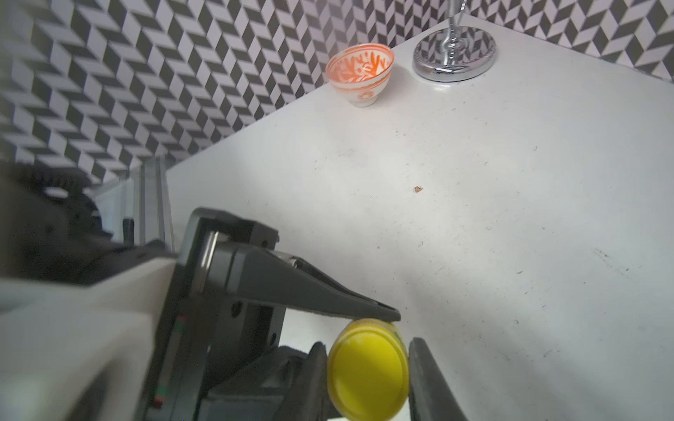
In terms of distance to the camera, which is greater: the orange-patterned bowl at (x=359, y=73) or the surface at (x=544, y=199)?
orange-patterned bowl at (x=359, y=73)
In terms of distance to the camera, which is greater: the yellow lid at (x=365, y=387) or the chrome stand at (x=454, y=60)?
chrome stand
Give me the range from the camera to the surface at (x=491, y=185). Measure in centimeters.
29.8
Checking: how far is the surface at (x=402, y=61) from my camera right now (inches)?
19.5
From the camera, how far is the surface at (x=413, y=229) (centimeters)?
28.2
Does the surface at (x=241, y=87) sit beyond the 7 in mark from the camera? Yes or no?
Yes
